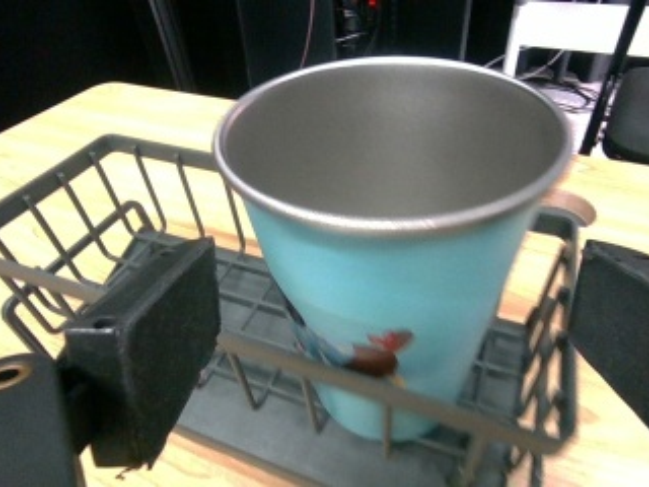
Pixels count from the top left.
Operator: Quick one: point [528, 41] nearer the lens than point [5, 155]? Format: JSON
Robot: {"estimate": false}
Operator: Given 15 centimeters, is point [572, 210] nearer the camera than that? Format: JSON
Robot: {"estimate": false}
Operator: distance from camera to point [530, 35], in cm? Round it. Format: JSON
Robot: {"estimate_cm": 153}
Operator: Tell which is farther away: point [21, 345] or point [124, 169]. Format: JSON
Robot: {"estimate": "point [124, 169]"}
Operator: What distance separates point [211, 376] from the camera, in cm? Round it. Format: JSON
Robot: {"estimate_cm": 22}
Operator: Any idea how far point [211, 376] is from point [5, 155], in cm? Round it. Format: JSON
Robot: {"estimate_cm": 38}
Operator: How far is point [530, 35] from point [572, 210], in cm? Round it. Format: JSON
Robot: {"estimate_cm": 152}
